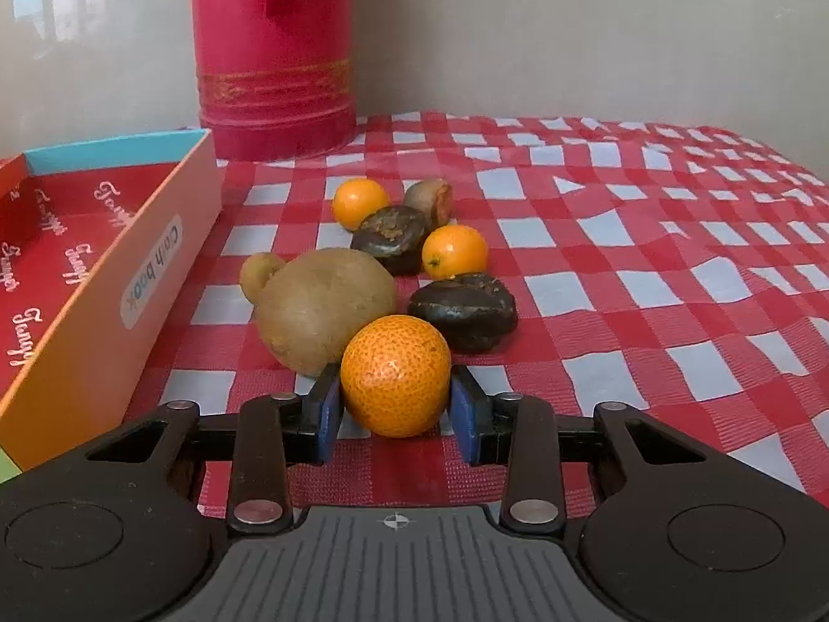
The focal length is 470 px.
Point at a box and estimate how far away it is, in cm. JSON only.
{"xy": [42, 269], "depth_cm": 23.9}
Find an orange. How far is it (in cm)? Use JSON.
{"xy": [395, 366], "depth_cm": 13.0}
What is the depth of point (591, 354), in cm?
19.4
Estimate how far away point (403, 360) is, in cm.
13.0
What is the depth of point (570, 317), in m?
0.216
